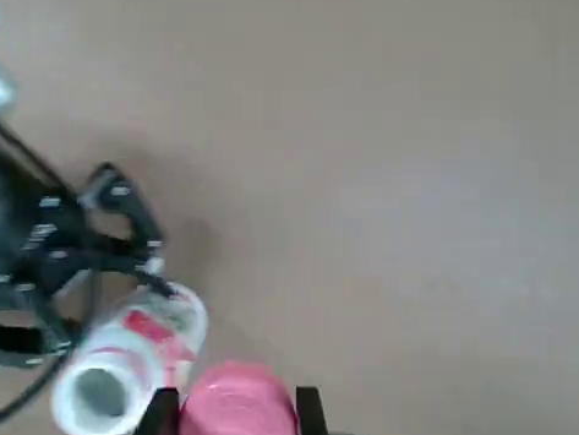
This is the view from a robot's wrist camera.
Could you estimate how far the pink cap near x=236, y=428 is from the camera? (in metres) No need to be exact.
0.14

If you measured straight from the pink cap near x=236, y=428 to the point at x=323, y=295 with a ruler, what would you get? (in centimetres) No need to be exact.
26

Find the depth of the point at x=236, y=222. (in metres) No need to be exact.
0.39

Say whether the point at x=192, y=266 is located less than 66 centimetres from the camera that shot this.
Yes

